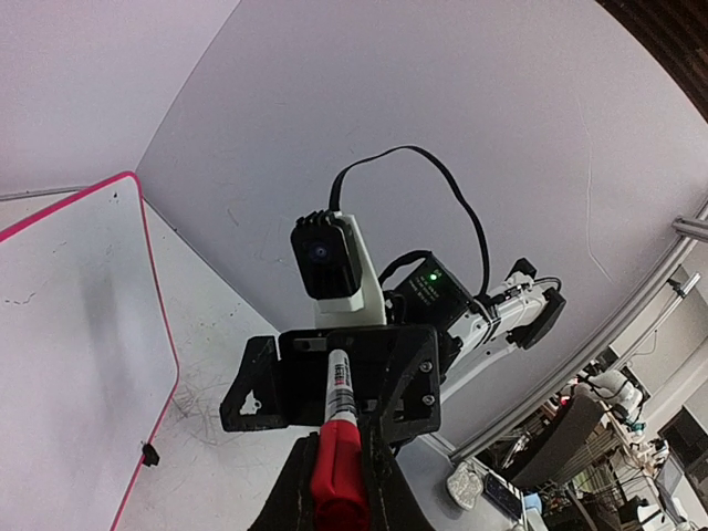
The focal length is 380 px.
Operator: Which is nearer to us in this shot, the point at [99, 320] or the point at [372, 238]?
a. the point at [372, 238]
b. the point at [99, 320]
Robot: b
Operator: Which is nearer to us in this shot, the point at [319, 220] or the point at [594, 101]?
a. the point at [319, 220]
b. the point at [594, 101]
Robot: a
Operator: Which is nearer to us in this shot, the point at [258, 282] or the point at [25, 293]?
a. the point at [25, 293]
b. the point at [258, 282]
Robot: a
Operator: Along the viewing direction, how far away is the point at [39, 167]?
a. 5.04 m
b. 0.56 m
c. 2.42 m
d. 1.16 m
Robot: b
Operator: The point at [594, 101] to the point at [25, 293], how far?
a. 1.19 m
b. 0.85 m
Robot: b
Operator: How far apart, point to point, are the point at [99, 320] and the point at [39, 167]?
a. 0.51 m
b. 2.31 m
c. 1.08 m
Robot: a
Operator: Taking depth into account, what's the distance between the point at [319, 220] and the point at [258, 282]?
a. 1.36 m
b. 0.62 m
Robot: b
